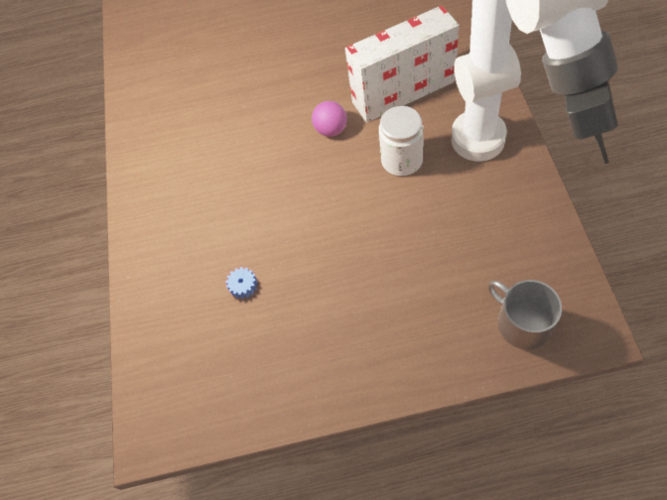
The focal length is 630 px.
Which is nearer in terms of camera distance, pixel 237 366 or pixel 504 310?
pixel 504 310

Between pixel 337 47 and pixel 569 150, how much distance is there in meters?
0.954

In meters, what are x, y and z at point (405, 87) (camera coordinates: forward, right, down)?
(1.206, 0.139, -0.313)

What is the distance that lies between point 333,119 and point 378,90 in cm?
10.2

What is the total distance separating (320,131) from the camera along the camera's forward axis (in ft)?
3.935

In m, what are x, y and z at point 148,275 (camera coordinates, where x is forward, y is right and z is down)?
(1.131, -0.328, 0.045)

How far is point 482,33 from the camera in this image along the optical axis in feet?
3.062

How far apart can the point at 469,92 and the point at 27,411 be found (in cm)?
145.8

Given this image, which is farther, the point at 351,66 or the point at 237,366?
the point at 351,66

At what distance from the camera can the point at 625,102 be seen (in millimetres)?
2007

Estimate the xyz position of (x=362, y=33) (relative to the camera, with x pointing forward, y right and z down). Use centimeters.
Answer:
(135.6, 6.4, -46.9)

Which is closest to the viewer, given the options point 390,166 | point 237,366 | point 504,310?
point 504,310

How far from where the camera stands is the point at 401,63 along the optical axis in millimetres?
1147

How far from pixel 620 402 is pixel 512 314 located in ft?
2.504

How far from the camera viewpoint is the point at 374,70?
1.130 m

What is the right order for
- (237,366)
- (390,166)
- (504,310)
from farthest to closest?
(390,166) > (237,366) > (504,310)

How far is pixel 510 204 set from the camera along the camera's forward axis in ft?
3.651

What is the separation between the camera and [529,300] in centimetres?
101.5

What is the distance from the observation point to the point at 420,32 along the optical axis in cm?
113.5

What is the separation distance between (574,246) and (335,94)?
21.98 inches

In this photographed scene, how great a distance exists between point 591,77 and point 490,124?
1.435 feet

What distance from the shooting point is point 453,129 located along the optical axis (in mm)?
1166
